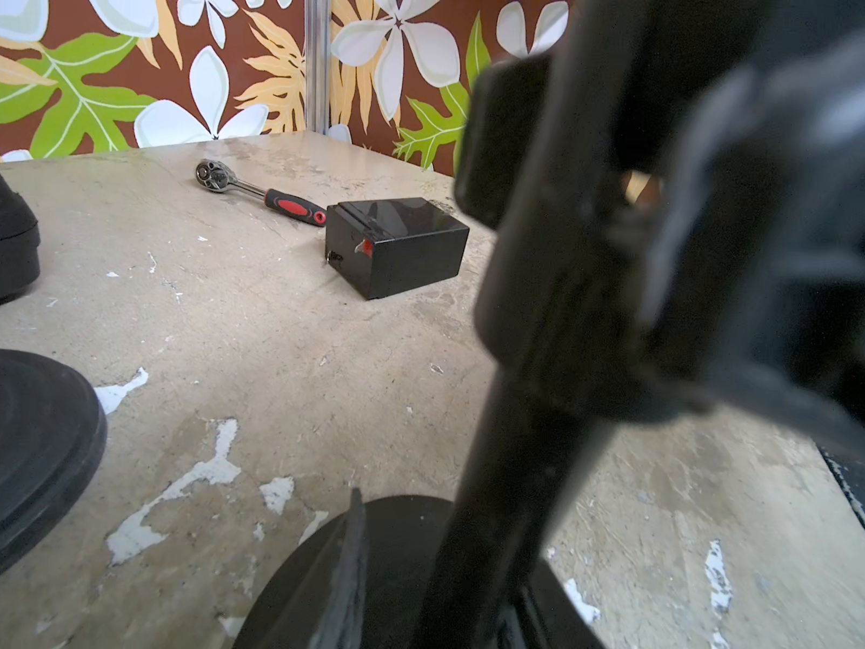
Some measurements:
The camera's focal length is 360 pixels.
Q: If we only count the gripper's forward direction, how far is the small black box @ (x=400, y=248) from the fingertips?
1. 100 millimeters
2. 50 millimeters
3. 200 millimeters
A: 3.
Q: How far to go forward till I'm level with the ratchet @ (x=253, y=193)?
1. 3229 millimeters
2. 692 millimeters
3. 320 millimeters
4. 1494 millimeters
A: 3.
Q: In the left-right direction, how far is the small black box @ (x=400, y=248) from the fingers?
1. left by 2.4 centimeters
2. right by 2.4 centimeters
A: 1.
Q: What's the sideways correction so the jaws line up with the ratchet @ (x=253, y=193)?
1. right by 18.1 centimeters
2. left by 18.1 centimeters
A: 2.
